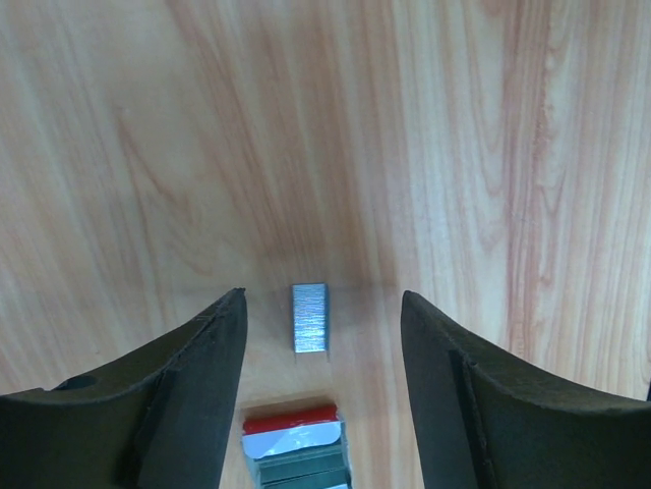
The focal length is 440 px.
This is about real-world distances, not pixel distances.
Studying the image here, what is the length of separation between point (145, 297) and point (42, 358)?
4.5 cm

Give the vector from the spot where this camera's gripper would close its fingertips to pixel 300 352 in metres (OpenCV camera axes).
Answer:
(-0.009, 0.022, 0.016)

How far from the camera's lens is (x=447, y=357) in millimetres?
95

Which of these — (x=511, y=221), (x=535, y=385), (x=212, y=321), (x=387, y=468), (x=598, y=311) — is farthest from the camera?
(x=387, y=468)

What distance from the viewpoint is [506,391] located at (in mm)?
71

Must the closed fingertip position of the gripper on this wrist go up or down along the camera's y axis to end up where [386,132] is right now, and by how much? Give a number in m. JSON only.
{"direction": "up", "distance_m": 0.053}

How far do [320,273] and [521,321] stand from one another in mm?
83

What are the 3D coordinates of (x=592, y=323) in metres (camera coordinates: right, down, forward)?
(0.108, 0.032, 0.176)

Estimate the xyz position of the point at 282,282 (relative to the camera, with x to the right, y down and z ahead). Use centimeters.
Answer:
(-1.5, 1.3, 15.2)

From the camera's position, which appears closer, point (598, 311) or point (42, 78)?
point (42, 78)

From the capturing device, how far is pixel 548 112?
0.139 meters

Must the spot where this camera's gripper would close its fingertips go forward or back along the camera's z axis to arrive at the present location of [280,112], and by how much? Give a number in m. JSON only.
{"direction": "back", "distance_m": 0.019}

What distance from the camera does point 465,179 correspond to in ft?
0.476

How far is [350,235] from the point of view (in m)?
0.148

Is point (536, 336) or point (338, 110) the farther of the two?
point (536, 336)

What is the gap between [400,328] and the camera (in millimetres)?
166

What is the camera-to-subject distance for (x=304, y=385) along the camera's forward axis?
0.562ft

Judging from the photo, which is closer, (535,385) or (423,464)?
(535,385)

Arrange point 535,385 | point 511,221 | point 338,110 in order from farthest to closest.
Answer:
1. point 511,221
2. point 338,110
3. point 535,385

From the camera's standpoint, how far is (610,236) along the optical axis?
0.526ft

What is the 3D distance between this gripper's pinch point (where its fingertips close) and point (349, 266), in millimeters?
15

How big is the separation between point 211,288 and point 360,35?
0.093m

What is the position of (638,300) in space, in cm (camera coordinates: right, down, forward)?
(12.5, 2.2, 17.4)

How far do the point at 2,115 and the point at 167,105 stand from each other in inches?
1.77

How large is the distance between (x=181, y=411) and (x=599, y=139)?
149 millimetres

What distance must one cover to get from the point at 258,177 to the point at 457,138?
6.4 centimetres

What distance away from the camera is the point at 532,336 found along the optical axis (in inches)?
6.88
